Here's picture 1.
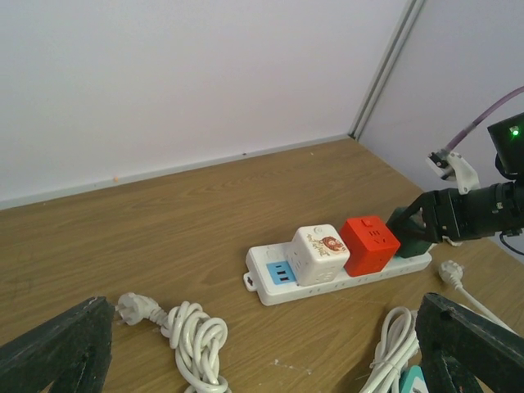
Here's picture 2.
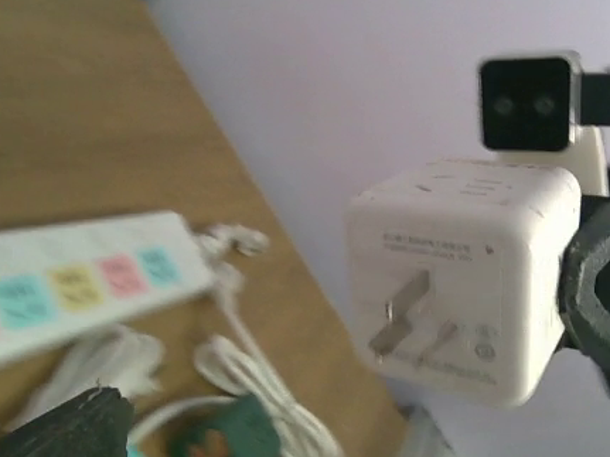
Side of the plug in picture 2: right.
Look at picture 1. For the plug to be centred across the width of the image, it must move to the right.
